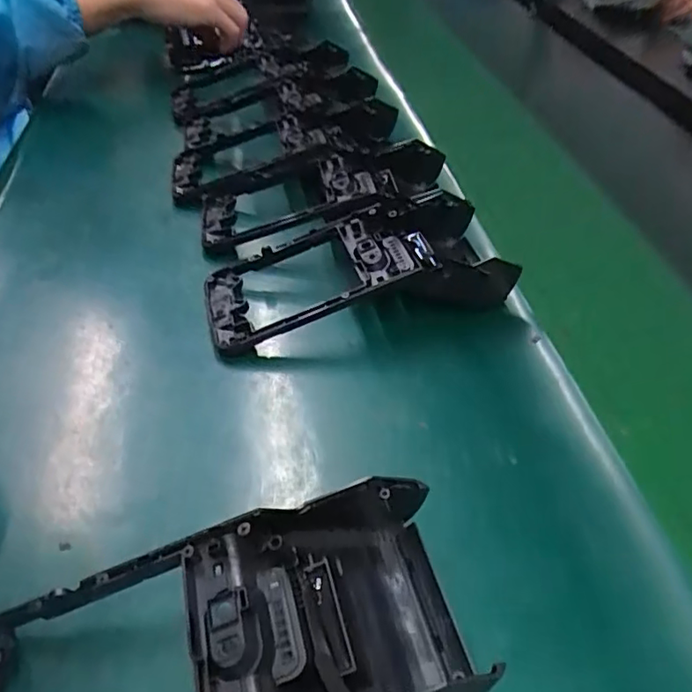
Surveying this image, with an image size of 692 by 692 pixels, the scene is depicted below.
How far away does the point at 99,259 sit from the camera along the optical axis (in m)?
0.396

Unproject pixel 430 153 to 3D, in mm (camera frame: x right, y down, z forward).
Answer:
(65, -146, 435)

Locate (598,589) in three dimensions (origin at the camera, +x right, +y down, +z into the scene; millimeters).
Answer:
(104, 100, 235)

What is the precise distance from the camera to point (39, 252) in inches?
15.71

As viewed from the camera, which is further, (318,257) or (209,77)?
(209,77)

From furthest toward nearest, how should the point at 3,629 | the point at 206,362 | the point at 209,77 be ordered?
the point at 209,77
the point at 206,362
the point at 3,629

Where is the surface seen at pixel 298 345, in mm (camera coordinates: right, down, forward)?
(-28, 0, 330)

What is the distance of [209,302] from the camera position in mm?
349

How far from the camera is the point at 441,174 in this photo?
462mm

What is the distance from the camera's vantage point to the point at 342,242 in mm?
360

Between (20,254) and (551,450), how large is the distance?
1.194 feet

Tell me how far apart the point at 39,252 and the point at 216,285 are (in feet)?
0.461

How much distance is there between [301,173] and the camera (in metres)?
0.427

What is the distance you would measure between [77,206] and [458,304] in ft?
1.049

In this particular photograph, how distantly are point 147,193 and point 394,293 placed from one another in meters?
0.244

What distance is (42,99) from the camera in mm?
620

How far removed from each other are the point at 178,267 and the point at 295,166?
0.386 feet

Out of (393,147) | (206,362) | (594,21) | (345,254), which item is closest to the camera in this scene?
(206,362)

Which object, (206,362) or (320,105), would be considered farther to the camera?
(320,105)

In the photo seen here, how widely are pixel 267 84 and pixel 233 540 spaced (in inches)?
18.18

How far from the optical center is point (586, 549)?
0.249 meters

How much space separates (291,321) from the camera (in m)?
0.324
